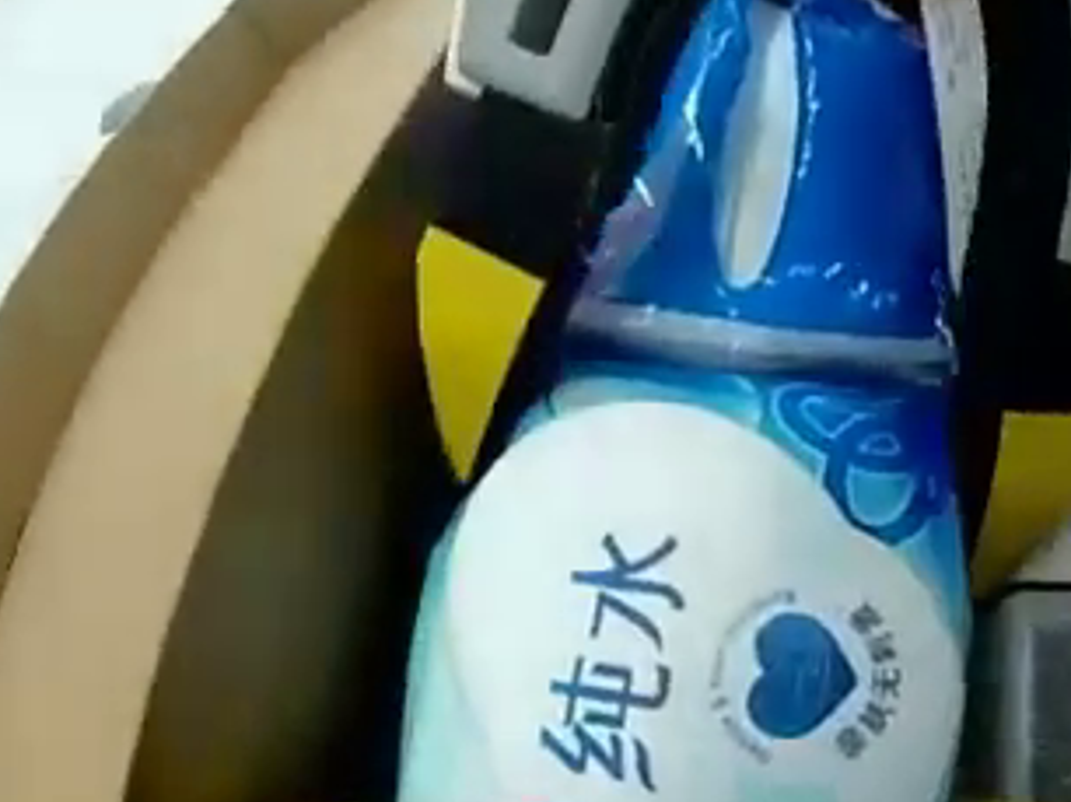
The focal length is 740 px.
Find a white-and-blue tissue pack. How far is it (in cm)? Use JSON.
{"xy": [687, 709], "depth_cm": 9.1}
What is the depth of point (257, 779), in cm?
8.8
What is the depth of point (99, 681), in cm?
7.8
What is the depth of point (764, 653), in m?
0.09
